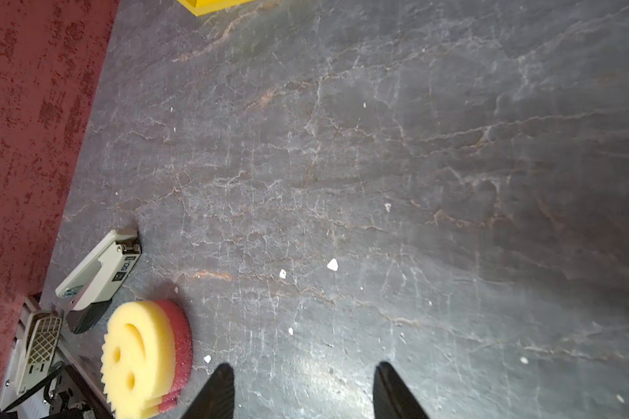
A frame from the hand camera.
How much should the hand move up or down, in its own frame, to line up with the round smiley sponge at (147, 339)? 14.4 centimeters down
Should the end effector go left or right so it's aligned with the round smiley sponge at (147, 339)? left
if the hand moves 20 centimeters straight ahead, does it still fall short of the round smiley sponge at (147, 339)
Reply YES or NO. NO
